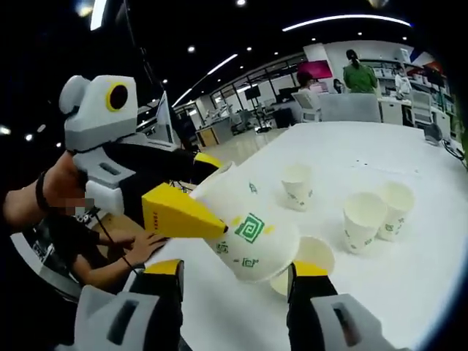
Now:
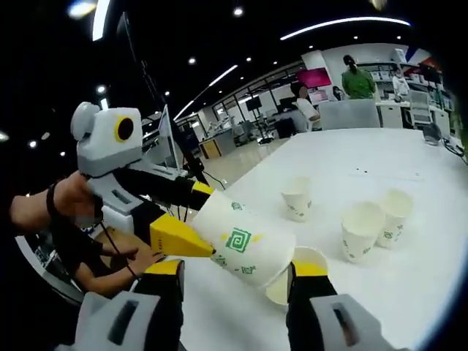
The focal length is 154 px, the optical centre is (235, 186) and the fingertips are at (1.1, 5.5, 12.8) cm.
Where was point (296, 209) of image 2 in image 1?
[297, 198]
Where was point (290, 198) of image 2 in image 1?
[291, 186]
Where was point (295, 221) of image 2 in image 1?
[295, 210]
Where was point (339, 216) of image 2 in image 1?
[341, 206]
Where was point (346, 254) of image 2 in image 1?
[347, 245]
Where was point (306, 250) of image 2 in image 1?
[310, 239]
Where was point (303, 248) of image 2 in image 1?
[307, 238]
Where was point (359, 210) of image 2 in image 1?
[361, 201]
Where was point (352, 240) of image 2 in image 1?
[354, 230]
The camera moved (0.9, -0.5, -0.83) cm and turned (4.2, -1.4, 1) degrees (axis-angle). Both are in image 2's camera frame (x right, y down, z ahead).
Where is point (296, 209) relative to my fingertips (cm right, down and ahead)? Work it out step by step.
Same point in image 1: (297, 198)
Lens distortion: small
Corrected for the turn = (297, 198) rotated by (-4.2, 1.4, -1) degrees = (302, 208)
Shift in x = 302 - 296 = 6 px, too small to triangulate
Depth ≈ 31.0 cm
Right of the camera ≈ 13.2 cm
Down from the camera ≈ 4.9 cm
From the fingertips = (right, down, depth) - fingertips = (13.2, 4.9, 31.0) - (1.1, 5.5, 12.8) = (12.1, -0.6, 18.2) cm
Between the fingers? no
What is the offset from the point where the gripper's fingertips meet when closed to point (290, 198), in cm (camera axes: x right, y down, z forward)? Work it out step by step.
Same point in image 1: (291, 186)
Lens distortion: small
Corrected for the turn = (291, 186) rotated by (-4.2, 1.4, -1) degrees = (296, 196)
Shift in x = 296 - 290 = 6 px, too small to triangulate
Depth ≈ 29.7 cm
Right of the camera ≈ 11.3 cm
Down from the camera ≈ 2.4 cm
From the fingertips = (right, down, depth) - fingertips = (11.3, 2.4, 29.7) - (1.1, 5.5, 12.8) = (10.2, -3.1, 16.9) cm
Between the fingers? no
